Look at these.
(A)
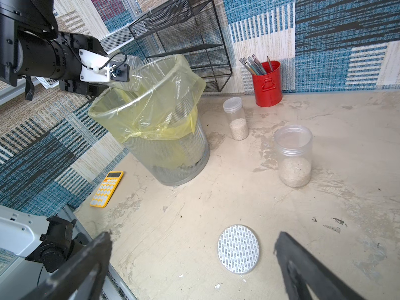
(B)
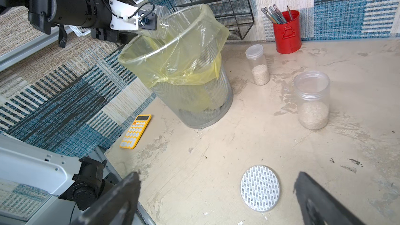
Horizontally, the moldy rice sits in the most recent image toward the right.
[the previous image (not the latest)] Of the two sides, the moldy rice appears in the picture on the right.
